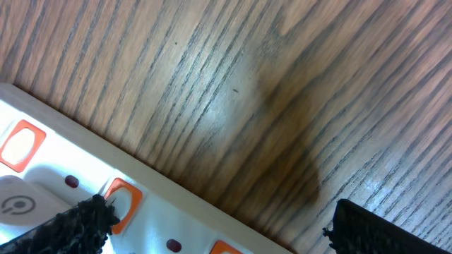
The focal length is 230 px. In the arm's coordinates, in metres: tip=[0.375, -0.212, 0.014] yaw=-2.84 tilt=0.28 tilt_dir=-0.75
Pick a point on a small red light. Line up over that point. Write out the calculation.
Small red light: pixel (71, 180)
Spot straight below the gripper: (229, 187)
Error right in the image ≈ -0.068 m
Error up in the image ≈ 0.009 m
Image right, in the arm's axes = (cos(yaw), sin(yaw)) = (cos(-2.84), sin(-2.84)) = (-0.955, -0.297)
Image up, in the arm's axes = (-sin(yaw), cos(yaw)) = (0.297, -0.955)
Move = error right · image right + error up · image up = -0.068 · (-0.955, -0.297) + 0.009 · (0.297, -0.955) = (0.068, 0.012) m
New position = tip + move = (0.375, -0.212) + (0.068, 0.012) = (0.443, -0.200) m
Distance to move = √(0.068² + 0.012²) = 0.069 m
Lined up before moving (within 0.02 m)? 0.069 ≥ 0.02, so no
